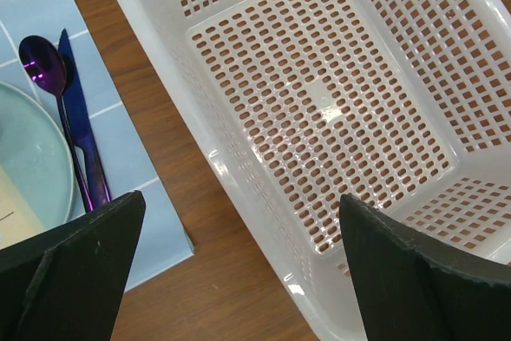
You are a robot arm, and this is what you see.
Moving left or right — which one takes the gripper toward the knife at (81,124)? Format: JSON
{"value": "left"}
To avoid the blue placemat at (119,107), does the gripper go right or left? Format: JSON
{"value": "right"}
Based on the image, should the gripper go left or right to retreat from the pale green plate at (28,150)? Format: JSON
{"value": "right"}
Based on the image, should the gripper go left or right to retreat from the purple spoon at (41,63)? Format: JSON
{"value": "right"}
